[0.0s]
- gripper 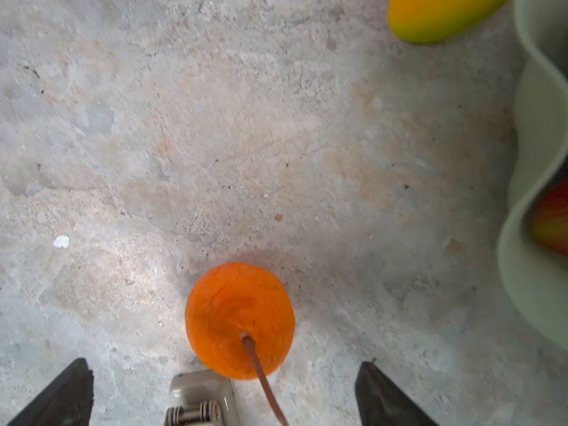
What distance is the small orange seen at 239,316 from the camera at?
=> Its depth is about 117 mm.
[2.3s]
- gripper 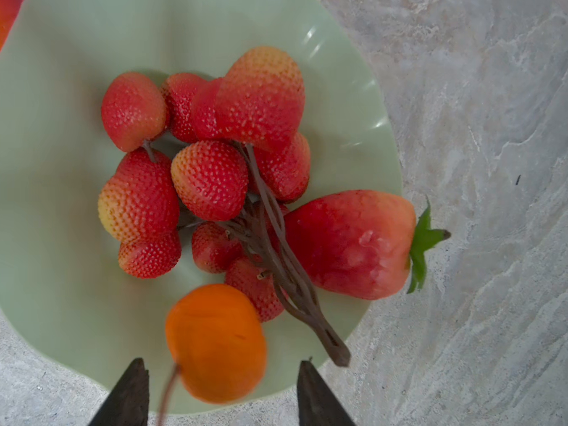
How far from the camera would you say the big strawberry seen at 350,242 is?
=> About 166 mm.
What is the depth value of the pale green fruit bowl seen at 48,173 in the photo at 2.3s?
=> I'd estimate 126 mm.
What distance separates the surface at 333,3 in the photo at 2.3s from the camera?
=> The depth is 248 mm.
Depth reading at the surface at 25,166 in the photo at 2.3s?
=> The surface at 25,166 in the photo at 2.3s sits about 115 mm away.
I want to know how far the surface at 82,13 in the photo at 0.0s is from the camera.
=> I'd say 128 mm.
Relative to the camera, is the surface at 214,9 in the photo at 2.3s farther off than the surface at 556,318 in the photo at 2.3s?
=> no
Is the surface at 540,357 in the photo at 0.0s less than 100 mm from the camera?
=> no
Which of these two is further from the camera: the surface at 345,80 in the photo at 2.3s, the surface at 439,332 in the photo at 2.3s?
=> It would be the surface at 439,332 in the photo at 2.3s.
